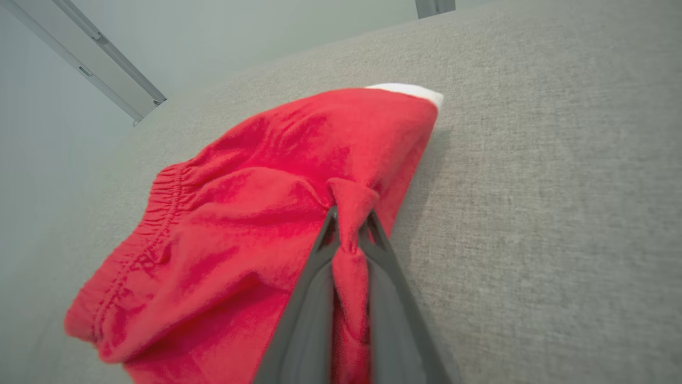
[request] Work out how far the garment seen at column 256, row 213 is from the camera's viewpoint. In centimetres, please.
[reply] It's 11.3cm away.
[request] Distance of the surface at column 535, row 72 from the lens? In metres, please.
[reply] Its depth is about 0.152m.
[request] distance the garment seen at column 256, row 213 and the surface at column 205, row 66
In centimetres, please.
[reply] ~89.4cm
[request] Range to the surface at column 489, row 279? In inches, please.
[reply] Around 4.0in.
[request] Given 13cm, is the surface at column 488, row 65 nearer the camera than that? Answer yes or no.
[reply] No
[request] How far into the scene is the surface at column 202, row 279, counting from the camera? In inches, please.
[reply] Roughly 4.3in.
